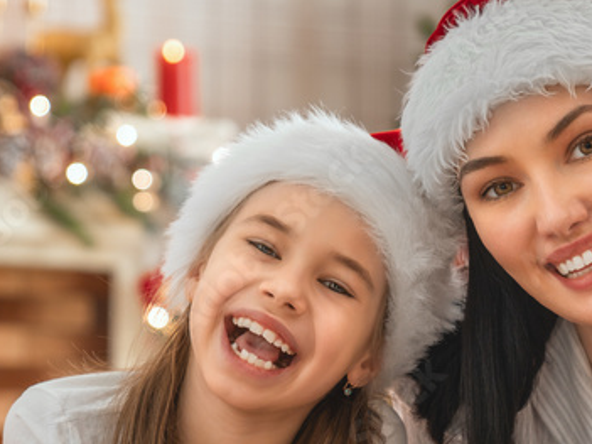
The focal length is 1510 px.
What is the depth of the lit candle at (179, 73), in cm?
432.0
